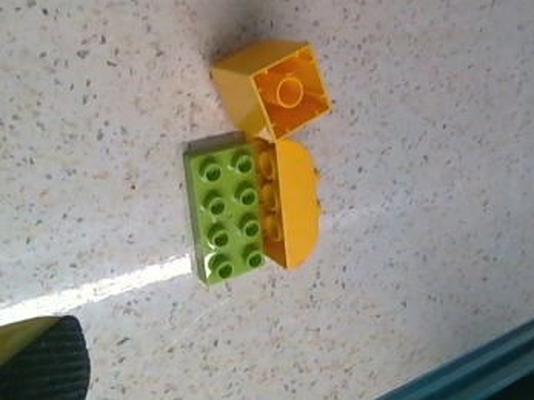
Increasing the gripper's distance from the curved orange brick at (293,208) requires a lateral move to the right.
The way the square orange brick at (273,90) must go, vertically in the frame, to land at the wide green brick at (225,213) is down.
Relative to the square orange brick at (273,90), the gripper is on the right.
Best lateral move for the gripper to line up with the wide green brick at (225,213): left.
Sliding the square orange brick at (273,90) over to the curved orange brick at (293,208) would move it in the image in this vertical direction: down.
